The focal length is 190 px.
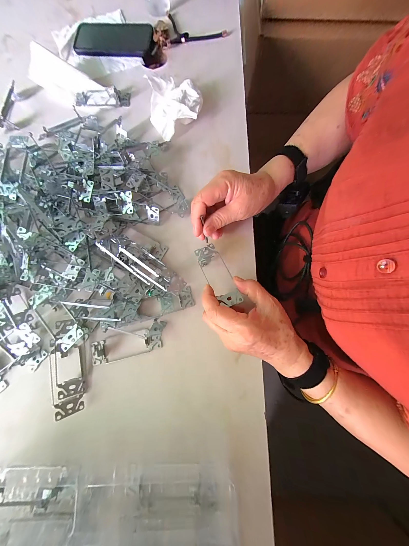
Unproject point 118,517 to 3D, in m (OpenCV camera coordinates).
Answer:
(-0.094, 0.268, 0.203)

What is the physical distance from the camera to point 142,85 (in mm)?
382

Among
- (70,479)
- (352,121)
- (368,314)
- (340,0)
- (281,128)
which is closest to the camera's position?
(368,314)

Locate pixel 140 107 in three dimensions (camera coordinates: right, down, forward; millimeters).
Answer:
(-130, -335, 375)

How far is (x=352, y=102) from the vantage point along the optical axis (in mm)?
255

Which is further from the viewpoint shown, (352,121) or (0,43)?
(0,43)

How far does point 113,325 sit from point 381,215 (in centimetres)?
33.1

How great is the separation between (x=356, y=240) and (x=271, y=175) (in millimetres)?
154

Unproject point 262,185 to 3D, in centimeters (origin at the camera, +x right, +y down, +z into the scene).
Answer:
(8.1, -12.2, 25.9)

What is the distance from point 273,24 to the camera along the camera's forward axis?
0.50 metres

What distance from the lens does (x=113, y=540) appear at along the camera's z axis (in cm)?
19.0

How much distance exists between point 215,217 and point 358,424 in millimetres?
320

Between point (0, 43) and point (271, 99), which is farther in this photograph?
point (271, 99)

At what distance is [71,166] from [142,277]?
9.43 inches

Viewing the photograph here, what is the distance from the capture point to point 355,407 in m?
0.23

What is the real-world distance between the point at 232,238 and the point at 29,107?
0.49m

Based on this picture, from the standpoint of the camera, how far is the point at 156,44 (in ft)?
1.28

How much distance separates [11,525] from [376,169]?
53.0cm

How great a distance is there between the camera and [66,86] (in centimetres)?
36.5

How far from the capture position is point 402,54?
193 mm

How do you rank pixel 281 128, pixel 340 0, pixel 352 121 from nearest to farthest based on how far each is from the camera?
1. pixel 352 121
2. pixel 340 0
3. pixel 281 128

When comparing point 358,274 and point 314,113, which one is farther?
point 314,113

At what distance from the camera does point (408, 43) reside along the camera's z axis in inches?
7.44
